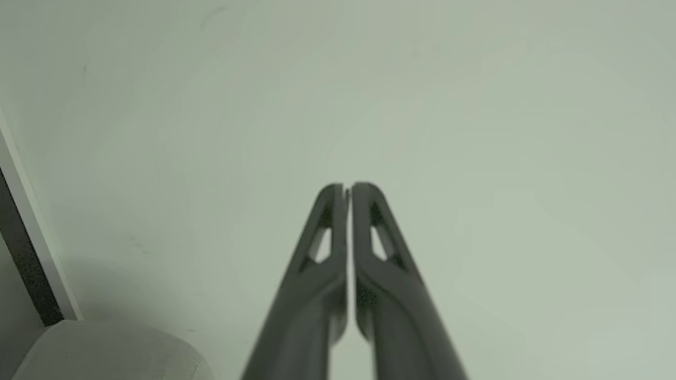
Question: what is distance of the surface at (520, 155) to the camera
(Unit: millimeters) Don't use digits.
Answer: Six hundred sixty-six millimetres

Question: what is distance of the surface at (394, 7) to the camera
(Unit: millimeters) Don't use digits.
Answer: Five hundred fifty-two millimetres

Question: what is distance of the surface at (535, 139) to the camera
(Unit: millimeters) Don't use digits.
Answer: Six hundred fifty-three millimetres

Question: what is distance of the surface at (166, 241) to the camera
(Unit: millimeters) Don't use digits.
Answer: Seven hundred fifty-seven millimetres

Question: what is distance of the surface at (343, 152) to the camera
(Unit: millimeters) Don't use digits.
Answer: Six hundred sixty-four millimetres

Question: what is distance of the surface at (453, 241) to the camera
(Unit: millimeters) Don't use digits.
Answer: Seven hundred fifty-five millimetres

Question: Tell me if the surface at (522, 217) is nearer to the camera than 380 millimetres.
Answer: No

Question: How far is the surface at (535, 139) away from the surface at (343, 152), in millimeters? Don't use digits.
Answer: Two hundred sixty-three millimetres

